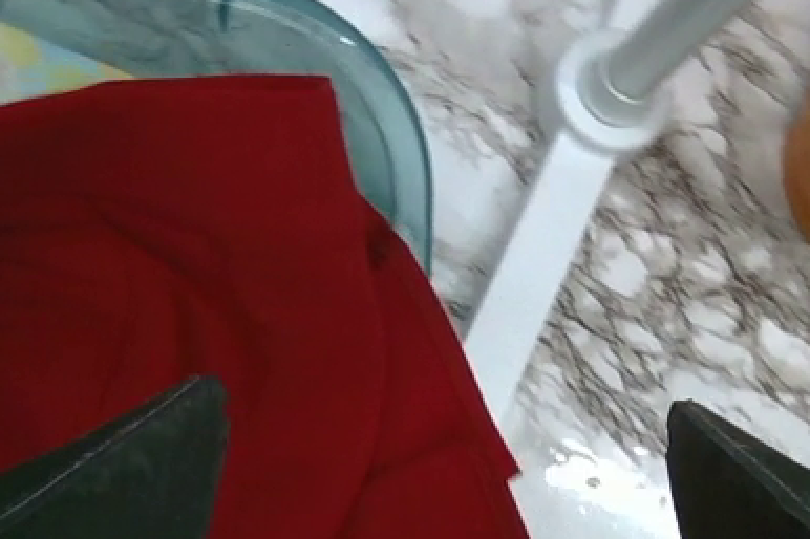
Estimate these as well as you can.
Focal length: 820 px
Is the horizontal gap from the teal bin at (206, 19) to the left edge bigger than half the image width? no
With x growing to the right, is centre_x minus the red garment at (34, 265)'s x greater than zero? yes
